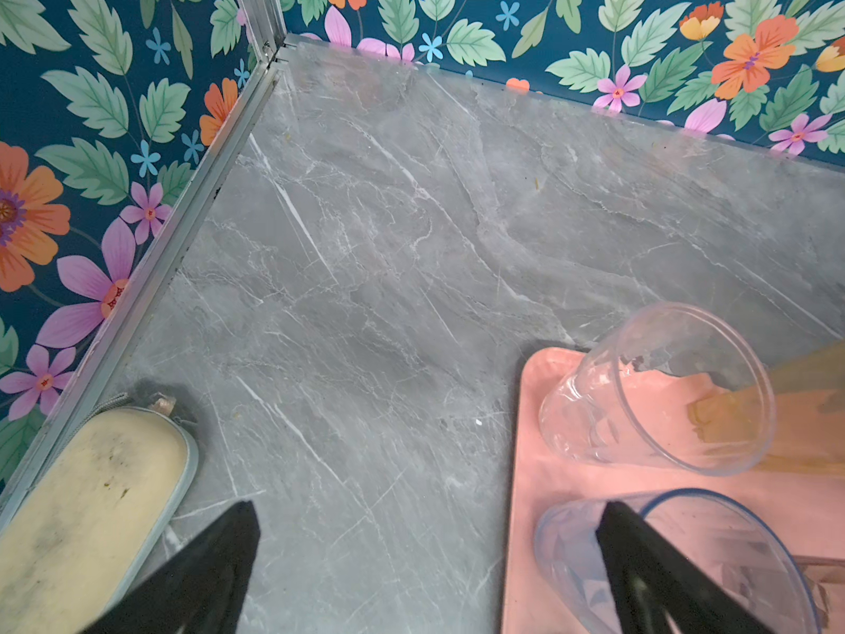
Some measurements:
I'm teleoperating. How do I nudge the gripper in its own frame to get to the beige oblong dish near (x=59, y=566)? You'd move 21.7 centimetres to the left, 12.3 centimetres down and 5.9 centimetres forward.
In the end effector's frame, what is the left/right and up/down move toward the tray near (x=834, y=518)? The in-plane displacement from the gripper axis to the tray near (x=834, y=518) amounts to 33.5 centimetres to the right and 18.5 centimetres down.
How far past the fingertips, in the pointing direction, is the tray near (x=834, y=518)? Still 13.2 centimetres.
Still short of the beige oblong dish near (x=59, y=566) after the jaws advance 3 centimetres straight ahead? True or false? True
